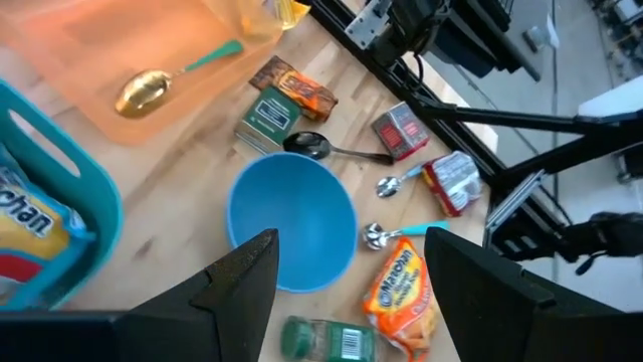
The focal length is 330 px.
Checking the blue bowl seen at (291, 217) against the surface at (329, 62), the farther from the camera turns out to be the surface at (329, 62).
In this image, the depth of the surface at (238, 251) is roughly 86 mm.
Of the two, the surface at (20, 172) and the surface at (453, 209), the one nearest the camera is the surface at (20, 172).
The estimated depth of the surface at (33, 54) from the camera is 328 mm.
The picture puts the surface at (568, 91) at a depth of 4050 mm.
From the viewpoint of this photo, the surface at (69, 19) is 359 mm away.
